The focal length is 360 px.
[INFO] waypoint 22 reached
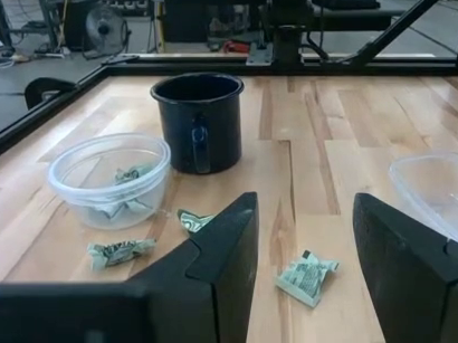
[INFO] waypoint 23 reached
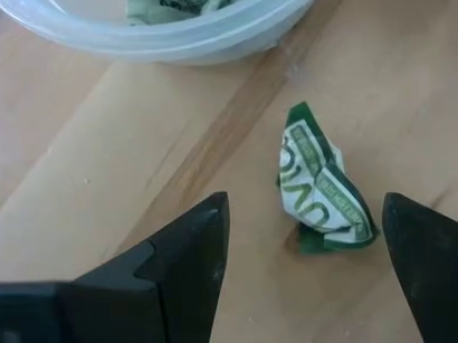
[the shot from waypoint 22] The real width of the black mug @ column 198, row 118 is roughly 86 millimetres.
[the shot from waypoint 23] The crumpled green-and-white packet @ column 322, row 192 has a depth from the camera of 119 millimetres.
